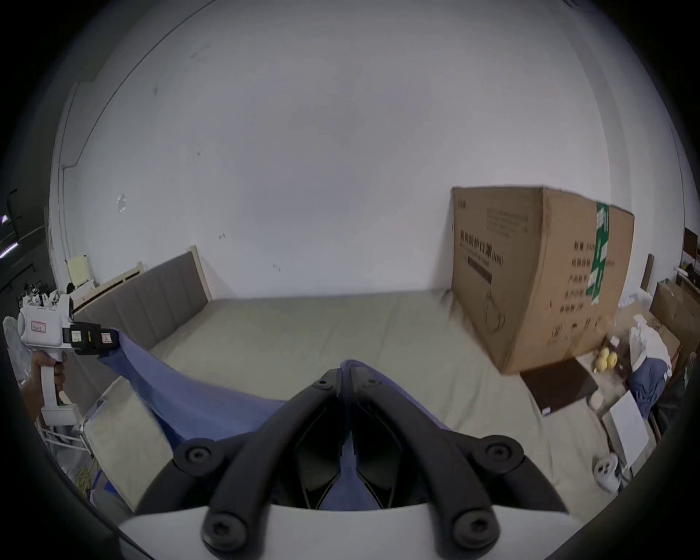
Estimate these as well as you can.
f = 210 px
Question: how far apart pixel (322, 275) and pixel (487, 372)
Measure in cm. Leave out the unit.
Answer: 85.9

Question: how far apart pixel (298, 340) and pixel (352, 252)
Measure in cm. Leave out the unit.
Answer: 49.7

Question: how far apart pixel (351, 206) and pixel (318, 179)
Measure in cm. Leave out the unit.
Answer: 20.5

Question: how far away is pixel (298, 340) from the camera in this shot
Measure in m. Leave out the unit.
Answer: 0.741

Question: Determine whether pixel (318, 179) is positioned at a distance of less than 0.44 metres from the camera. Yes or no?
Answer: no

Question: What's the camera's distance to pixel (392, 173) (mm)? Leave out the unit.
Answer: 845

